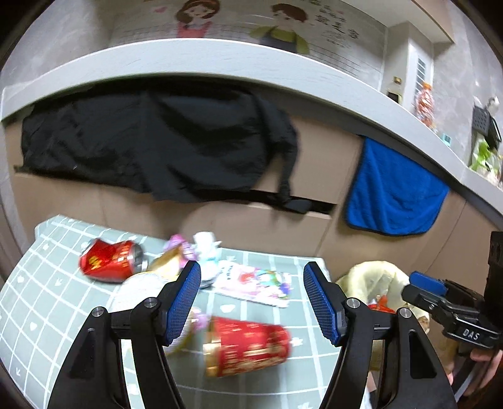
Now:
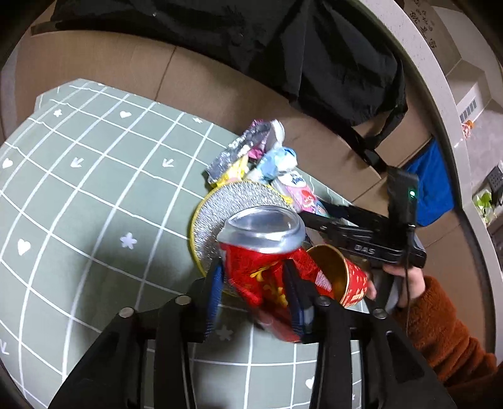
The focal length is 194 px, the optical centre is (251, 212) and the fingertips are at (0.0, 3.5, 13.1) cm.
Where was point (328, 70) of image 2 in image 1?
[195, 155]
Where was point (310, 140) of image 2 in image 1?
[225, 220]
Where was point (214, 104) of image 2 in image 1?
[140, 220]
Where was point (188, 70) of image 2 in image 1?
[113, 200]
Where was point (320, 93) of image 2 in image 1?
[198, 180]
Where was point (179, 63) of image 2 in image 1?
[106, 196]
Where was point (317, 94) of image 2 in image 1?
[196, 182]
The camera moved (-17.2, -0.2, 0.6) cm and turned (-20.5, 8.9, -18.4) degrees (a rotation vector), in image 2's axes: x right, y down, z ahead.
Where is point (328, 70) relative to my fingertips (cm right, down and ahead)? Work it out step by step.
Same point in image 1: (195, 155)
Lens distortion: too large to triangulate
Depth: about 18.9 cm
Right of the camera: about 10.1 cm
Down from the camera: about -18.6 cm
Offset = (right, down, depth) - fingertips = (10.1, -18.6, 18.9) - (0.0, 3.5, 13.1) = (10.1, -22.1, 5.8) cm
Would closing now pinch that exact spot? no
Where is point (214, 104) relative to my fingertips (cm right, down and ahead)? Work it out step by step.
Same point in image 1: (140, 220)
Lens distortion: too large to triangulate
Depth: about 24.9 cm
Right of the camera: about -5.4 cm
Down from the camera: about -15.8 cm
Offset = (right, down, depth) - fingertips = (-5.4, -15.8, 24.9) - (0.0, 3.5, 13.1) = (-5.4, -19.3, 11.8) cm
Would closing now pinch that exact spot? no
